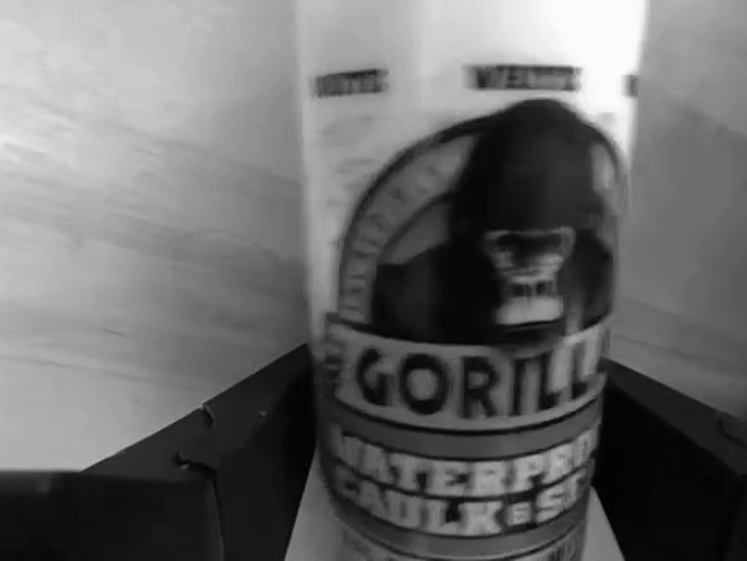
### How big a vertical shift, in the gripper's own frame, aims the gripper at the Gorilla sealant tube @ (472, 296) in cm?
3.2 cm up

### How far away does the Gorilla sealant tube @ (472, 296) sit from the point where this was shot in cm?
6.4 cm

